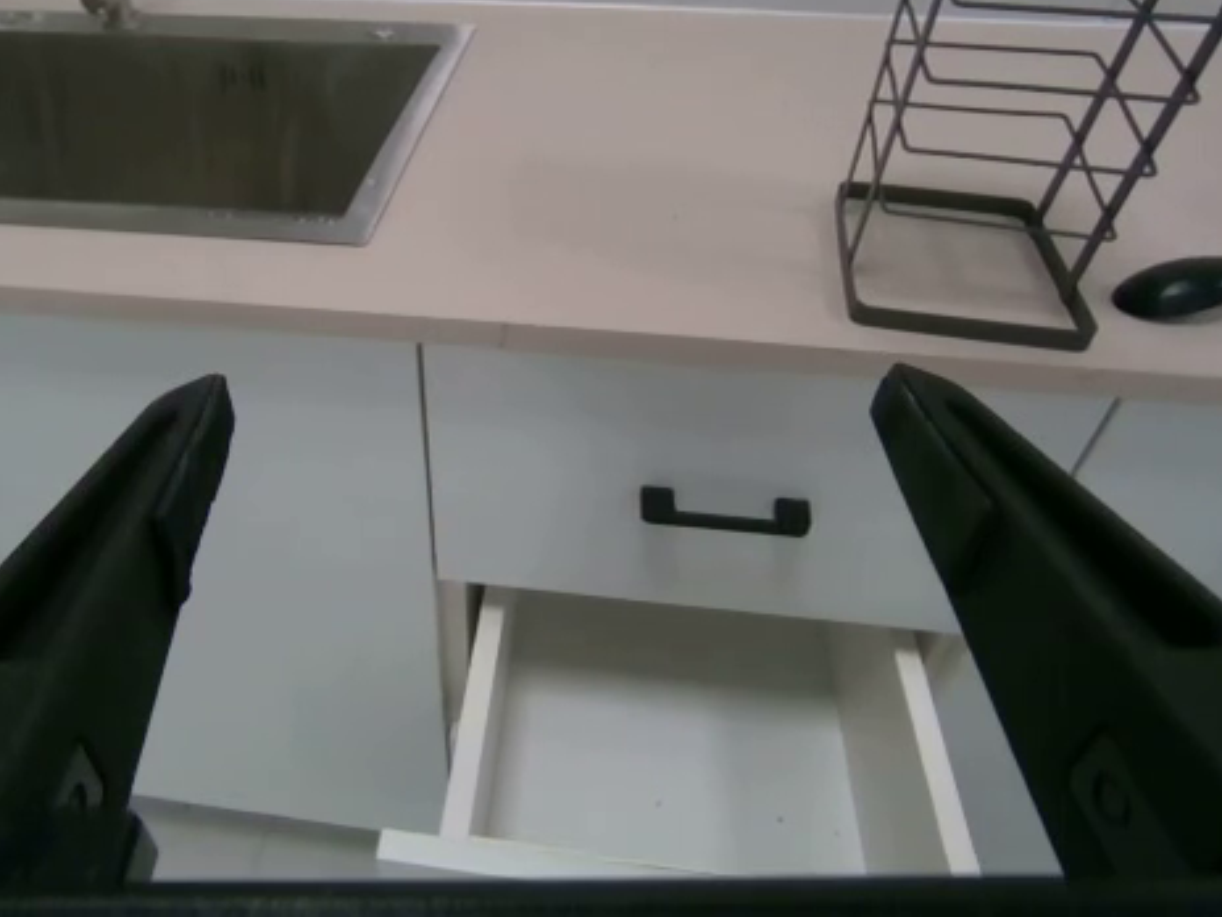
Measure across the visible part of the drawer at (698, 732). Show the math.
Actual size ≈ 31.7 cm
Edge pixels: (459, 732), (938, 732)
Apparent size = 938 − 459 = 479 px
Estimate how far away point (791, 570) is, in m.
0.56
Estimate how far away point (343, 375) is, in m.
0.49
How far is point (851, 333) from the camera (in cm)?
43.3
